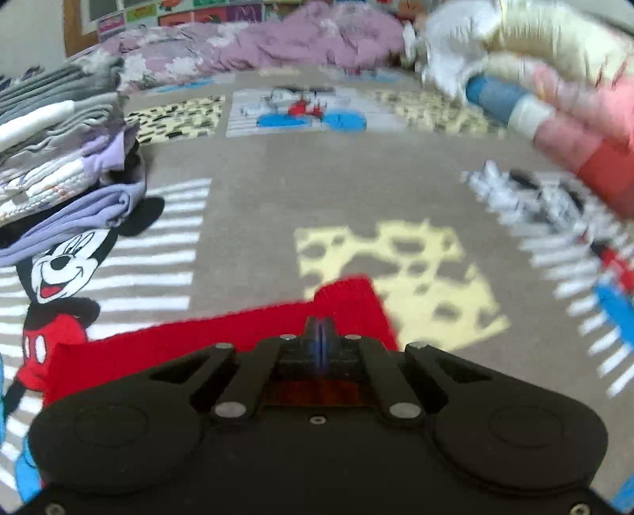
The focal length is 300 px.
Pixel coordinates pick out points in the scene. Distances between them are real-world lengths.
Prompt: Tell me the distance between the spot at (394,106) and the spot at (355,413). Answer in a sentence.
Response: I'd say 626 millimeters.

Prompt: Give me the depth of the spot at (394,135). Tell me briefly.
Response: Looks like 420 millimeters.

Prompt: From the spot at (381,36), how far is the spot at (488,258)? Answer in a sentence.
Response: It comes to 1111 millimeters.

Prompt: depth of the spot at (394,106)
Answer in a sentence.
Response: That's 555 millimeters.

